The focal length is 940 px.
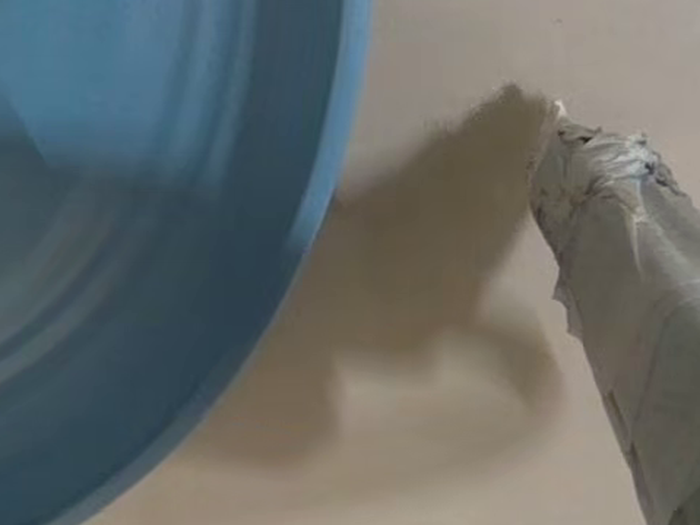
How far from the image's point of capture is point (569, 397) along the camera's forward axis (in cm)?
15.6

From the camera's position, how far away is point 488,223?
0.144 meters

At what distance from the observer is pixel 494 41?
13.2 centimetres

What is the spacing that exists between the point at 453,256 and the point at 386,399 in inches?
1.02

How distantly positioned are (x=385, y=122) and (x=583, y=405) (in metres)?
0.055

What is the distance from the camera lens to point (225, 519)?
0.532 ft

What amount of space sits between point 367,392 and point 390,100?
47 millimetres

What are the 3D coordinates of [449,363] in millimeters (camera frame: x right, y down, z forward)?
(14, 15, 153)

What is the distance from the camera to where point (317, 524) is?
0.535 feet

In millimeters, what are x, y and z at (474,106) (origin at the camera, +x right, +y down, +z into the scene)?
(16, -22, 136)

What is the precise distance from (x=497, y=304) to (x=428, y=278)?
0.011 meters

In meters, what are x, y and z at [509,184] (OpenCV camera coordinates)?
(0.022, -0.011, 0.142)

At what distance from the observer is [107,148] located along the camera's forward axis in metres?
0.143

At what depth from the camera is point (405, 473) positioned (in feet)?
0.524

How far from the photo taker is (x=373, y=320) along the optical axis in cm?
15.0

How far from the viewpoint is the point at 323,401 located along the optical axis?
0.507 ft

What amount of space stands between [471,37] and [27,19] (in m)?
0.067
